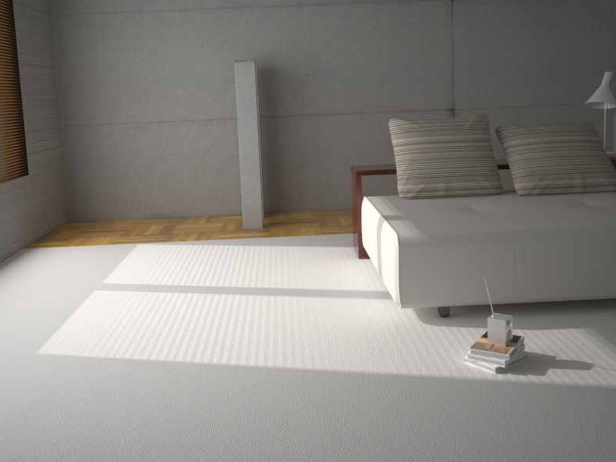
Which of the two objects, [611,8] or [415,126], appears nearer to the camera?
[415,126]

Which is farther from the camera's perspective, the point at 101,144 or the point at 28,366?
the point at 101,144

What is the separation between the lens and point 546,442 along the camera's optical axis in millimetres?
2663

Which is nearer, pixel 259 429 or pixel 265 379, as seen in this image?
pixel 259 429

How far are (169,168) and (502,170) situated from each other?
381 cm

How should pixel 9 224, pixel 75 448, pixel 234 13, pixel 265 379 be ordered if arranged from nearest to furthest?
pixel 75 448 → pixel 265 379 → pixel 9 224 → pixel 234 13

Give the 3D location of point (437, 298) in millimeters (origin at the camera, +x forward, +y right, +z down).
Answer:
(3987, 742, 384)

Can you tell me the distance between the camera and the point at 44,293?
4929 mm

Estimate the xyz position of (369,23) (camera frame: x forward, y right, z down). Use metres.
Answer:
(7.52, 0.68, -2.31)

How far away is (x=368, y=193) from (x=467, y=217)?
3.56m

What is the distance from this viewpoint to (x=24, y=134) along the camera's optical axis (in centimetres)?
672

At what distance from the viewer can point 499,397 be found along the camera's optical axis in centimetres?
305

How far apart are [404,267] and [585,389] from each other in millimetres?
1180

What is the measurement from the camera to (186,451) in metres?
2.69

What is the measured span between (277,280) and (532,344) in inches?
77.7

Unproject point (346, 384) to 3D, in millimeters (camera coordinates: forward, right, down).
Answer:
(3231, 175, 707)

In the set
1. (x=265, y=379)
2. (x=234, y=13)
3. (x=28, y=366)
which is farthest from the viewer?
(x=234, y=13)

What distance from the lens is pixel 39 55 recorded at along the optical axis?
22.9 feet

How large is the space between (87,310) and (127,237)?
2.34 m

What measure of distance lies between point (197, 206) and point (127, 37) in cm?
203

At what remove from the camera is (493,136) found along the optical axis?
783 centimetres

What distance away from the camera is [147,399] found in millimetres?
3149

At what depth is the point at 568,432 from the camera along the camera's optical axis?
273 centimetres
